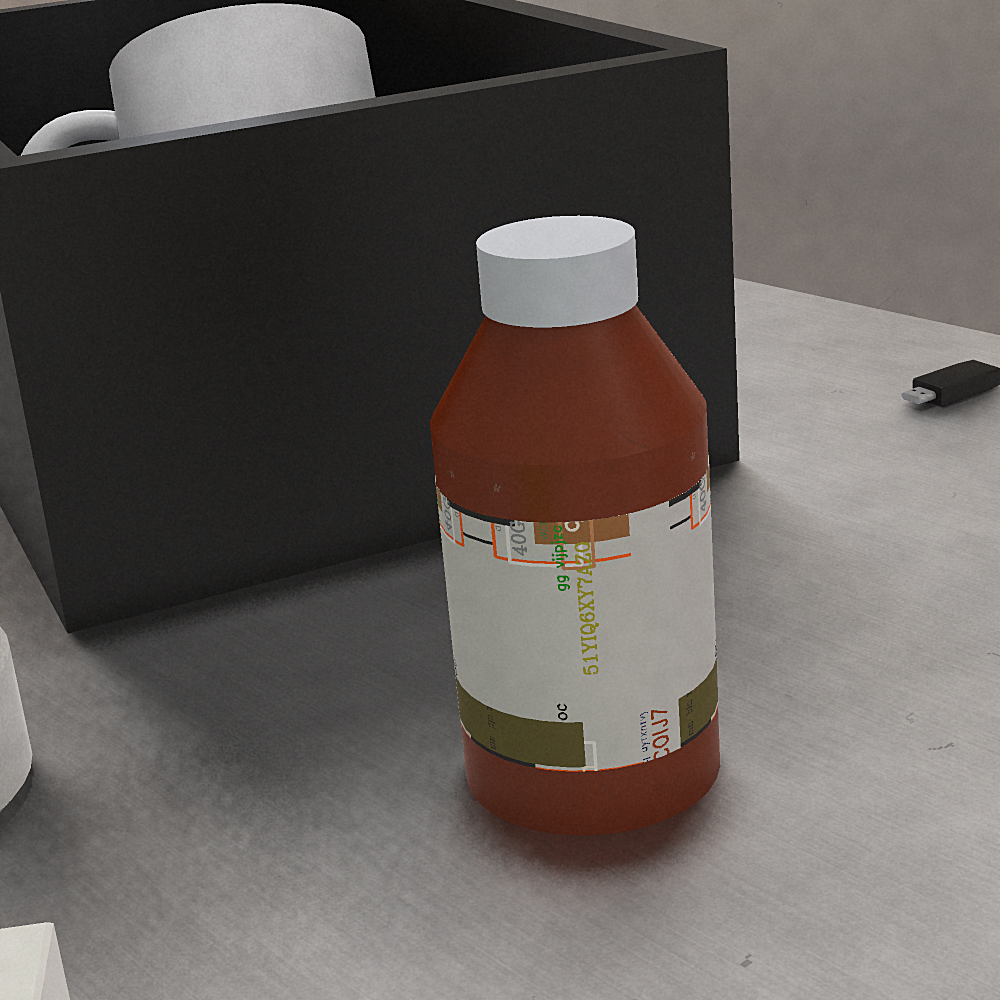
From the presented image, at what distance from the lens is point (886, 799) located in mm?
366

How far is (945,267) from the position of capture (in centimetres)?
80.3

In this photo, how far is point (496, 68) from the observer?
1.980 feet

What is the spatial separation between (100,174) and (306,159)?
0.168ft

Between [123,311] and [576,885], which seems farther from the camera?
[123,311]

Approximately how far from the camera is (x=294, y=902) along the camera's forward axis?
1.150 feet

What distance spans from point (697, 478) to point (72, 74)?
439 mm

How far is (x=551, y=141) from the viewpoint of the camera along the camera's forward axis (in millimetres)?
476

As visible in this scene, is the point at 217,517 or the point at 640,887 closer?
the point at 640,887

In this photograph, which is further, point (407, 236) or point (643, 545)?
point (407, 236)

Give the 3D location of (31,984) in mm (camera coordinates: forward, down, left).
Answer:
(286, 76, 74)

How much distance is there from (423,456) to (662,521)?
159 mm

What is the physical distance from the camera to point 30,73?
0.70 m

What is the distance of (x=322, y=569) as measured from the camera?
48.9 cm

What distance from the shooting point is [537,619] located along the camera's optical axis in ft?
1.13

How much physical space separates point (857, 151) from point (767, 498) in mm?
358

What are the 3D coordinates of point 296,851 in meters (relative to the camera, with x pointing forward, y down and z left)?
(0.366, 0.071, 0.041)

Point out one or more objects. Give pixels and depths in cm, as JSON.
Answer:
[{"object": "plug", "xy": [953, 383], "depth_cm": 56.2}]
